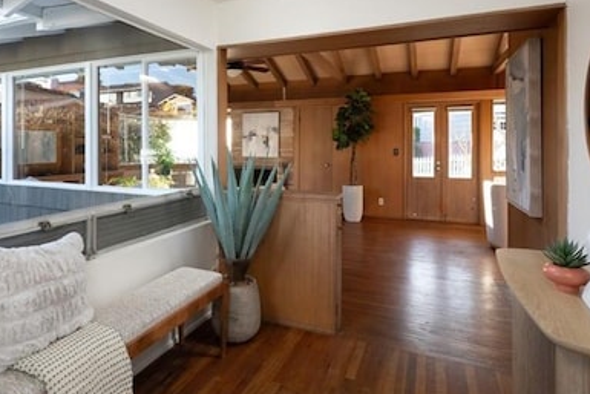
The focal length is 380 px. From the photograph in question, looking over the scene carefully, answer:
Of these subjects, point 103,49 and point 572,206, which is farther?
point 103,49

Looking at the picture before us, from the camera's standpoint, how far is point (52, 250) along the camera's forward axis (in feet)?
5.05

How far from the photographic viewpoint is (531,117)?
9.80 feet

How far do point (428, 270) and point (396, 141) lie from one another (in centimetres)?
324

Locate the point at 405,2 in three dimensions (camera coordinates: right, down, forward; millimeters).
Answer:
(710, -1300, 2530)

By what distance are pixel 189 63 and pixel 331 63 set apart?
3.96m

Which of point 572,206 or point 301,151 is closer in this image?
point 572,206

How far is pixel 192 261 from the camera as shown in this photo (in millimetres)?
2915

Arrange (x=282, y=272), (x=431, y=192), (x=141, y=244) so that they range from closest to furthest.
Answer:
(x=141, y=244) < (x=282, y=272) < (x=431, y=192)

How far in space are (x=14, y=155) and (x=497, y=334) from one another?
4.52 m

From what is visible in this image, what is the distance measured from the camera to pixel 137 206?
7.76 feet

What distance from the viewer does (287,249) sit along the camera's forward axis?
306 centimetres

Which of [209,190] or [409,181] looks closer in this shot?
[209,190]

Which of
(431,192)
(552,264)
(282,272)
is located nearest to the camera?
(552,264)

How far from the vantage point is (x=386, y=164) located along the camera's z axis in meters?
7.33

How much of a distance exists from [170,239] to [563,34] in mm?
2722

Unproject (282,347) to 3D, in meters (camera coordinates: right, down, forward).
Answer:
(-0.12, 1.00, 2.80)

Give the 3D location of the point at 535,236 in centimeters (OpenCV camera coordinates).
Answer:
(167, 25, 313)

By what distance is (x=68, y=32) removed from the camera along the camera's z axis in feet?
10.9

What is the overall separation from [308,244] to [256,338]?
761mm

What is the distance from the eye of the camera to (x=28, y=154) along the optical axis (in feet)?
11.6

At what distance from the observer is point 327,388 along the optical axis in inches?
93.6

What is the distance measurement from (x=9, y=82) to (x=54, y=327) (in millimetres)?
3310
